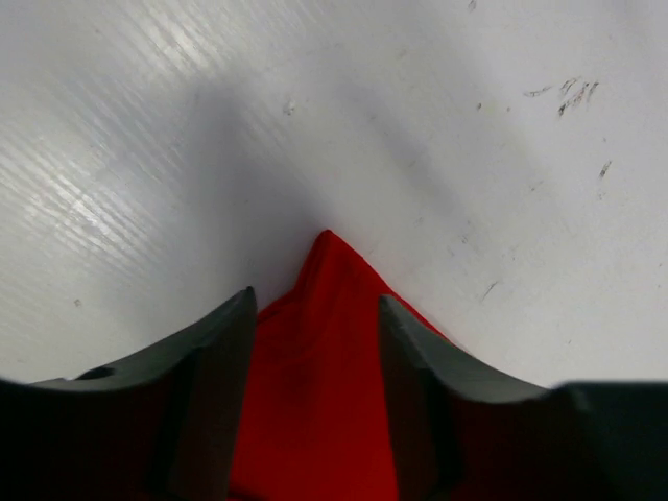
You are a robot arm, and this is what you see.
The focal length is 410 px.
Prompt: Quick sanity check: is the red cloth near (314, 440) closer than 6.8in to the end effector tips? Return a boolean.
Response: True

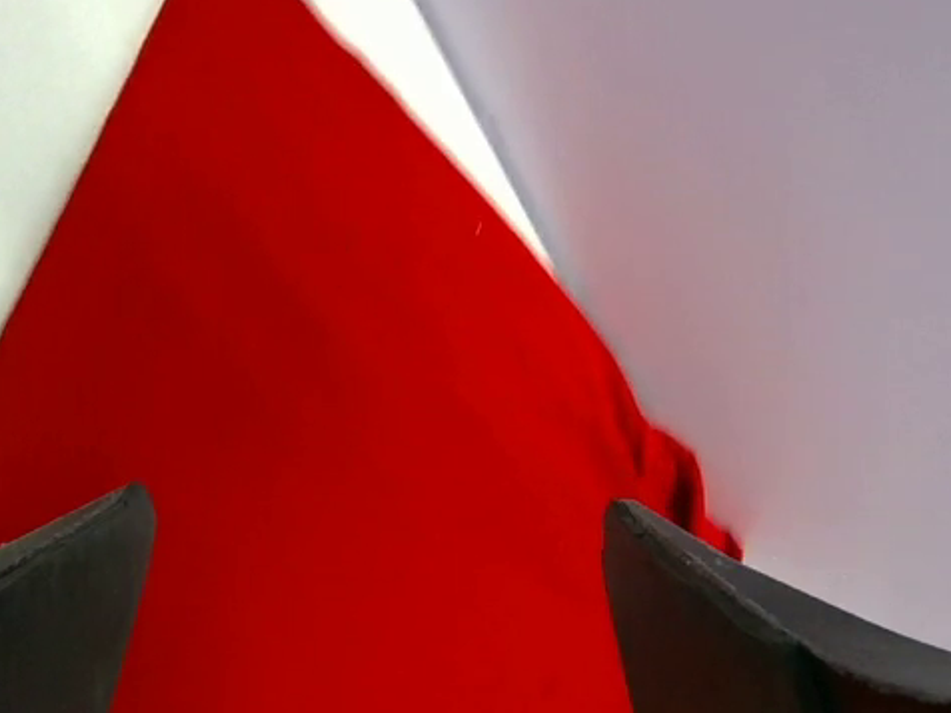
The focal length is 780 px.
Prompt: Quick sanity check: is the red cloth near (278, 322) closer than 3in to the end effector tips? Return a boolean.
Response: False

